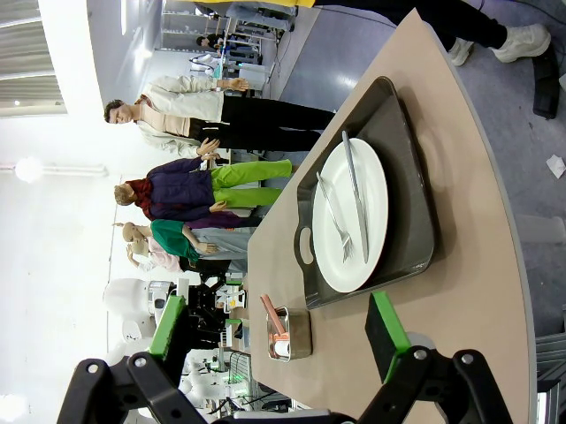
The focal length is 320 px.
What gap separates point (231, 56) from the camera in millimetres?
4305

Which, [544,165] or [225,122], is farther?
[225,122]

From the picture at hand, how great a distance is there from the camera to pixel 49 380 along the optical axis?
3369 millimetres

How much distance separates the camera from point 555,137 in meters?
0.785

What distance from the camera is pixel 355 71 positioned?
2.057 m

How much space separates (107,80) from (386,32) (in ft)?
13.280

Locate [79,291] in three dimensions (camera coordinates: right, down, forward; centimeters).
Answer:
(-298.2, 108.3, 393.8)

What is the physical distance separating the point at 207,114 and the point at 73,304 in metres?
3.652

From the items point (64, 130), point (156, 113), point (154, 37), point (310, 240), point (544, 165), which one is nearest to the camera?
point (310, 240)

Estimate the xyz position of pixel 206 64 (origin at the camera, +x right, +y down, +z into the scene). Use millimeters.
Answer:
(-1158, -2297, 4356)

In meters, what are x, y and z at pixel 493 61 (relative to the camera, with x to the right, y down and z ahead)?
(0.870, -0.647, 1.012)

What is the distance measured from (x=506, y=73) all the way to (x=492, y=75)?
0.076 metres

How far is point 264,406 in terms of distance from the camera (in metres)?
2.041

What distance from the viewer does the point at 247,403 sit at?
200.9 centimetres

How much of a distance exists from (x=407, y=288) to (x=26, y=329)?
5244 millimetres

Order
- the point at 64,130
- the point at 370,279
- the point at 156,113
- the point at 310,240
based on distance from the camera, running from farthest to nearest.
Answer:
the point at 64,130 > the point at 156,113 > the point at 310,240 > the point at 370,279

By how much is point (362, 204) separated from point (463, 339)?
0.266 metres

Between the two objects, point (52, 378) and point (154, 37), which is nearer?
point (52, 378)

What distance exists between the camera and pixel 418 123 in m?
0.394

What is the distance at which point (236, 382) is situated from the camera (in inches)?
88.39

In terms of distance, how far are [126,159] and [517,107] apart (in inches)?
203.18

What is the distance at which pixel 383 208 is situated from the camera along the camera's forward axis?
0.432 metres

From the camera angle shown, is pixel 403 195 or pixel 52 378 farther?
pixel 52 378
